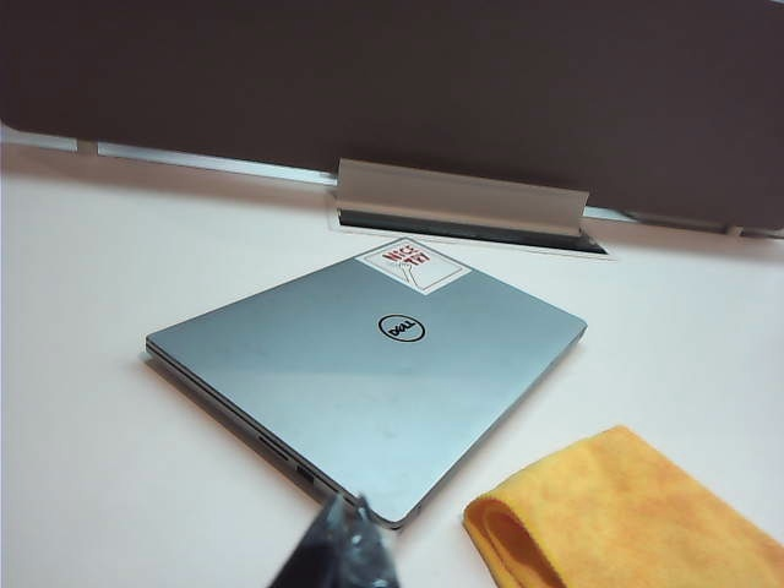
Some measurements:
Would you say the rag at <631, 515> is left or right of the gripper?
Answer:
right
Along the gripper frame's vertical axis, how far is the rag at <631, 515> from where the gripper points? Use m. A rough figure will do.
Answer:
0.21 m down
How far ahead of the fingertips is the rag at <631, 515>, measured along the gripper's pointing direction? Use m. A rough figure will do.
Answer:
~0.18 m
